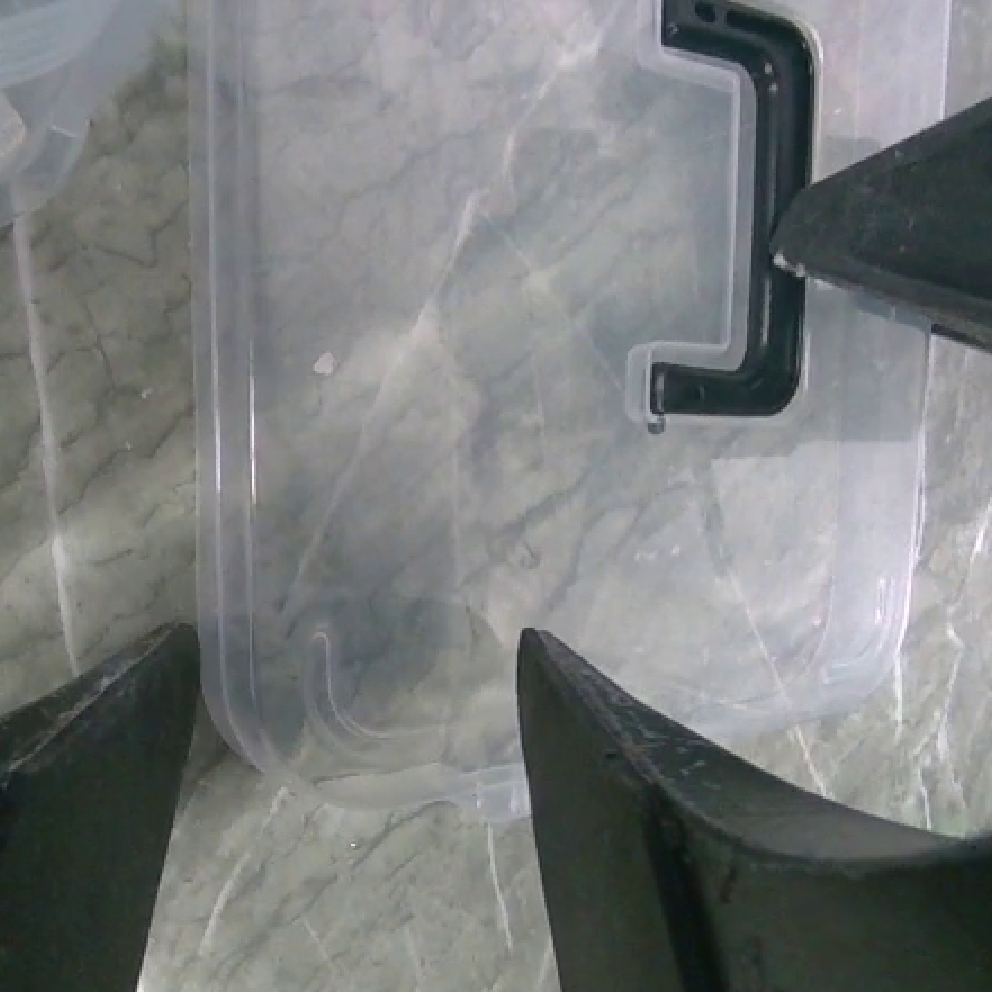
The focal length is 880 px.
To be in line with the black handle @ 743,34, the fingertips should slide eight centimetres right.
